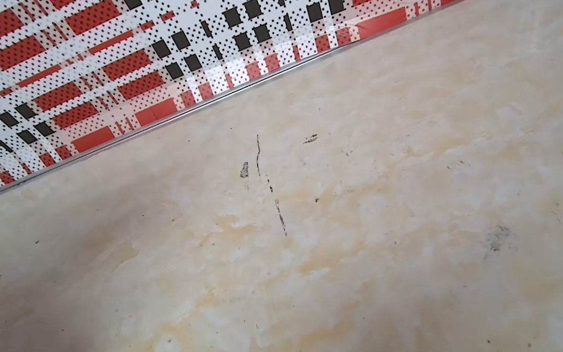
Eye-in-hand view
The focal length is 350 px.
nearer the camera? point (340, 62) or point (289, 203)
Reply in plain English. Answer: Point (289, 203) is the nearer one.
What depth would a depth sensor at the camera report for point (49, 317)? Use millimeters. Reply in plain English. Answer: Estimated at 324mm.
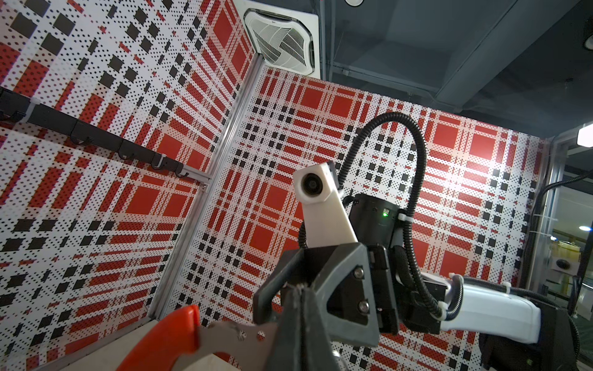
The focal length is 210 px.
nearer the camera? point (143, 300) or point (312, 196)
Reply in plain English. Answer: Point (312, 196) is the nearer one.
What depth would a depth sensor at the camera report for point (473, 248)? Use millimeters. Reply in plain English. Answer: Estimated at 633mm.
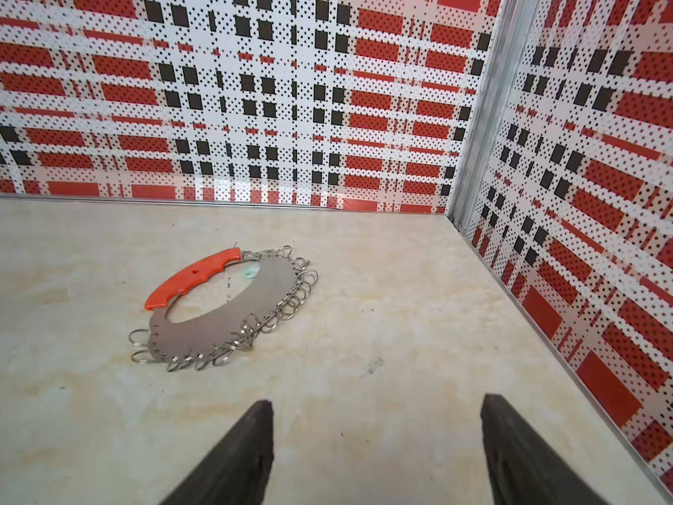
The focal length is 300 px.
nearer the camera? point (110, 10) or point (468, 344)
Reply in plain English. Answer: Point (468, 344) is the nearer one.
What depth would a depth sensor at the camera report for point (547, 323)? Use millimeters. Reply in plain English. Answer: Estimated at 383mm.
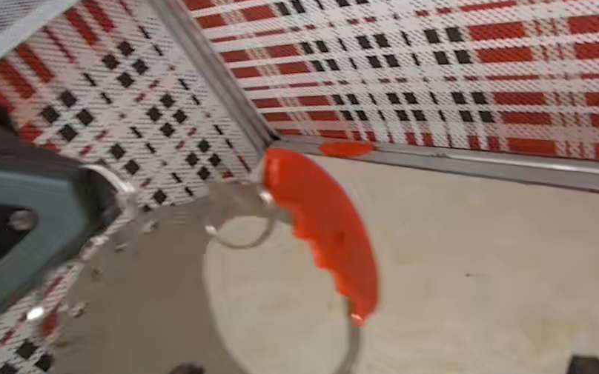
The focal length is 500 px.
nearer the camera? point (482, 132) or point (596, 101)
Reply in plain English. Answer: Point (596, 101) is the nearer one.
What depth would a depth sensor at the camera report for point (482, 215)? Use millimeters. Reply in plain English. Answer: Estimated at 588mm.
